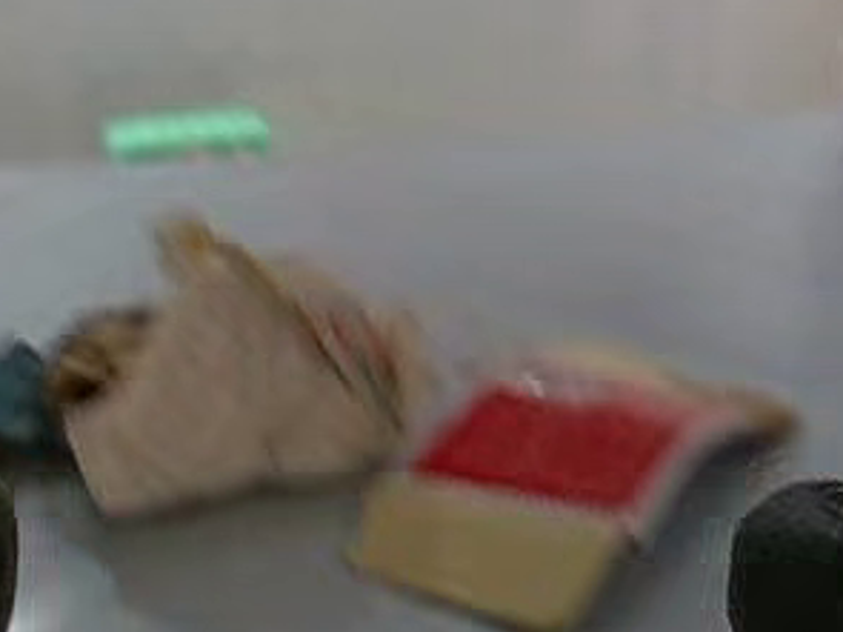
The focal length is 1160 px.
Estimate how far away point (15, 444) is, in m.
0.404
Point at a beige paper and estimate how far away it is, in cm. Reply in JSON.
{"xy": [235, 353], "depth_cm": 36.1}
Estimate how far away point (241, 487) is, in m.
0.378
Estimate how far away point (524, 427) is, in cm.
36.3
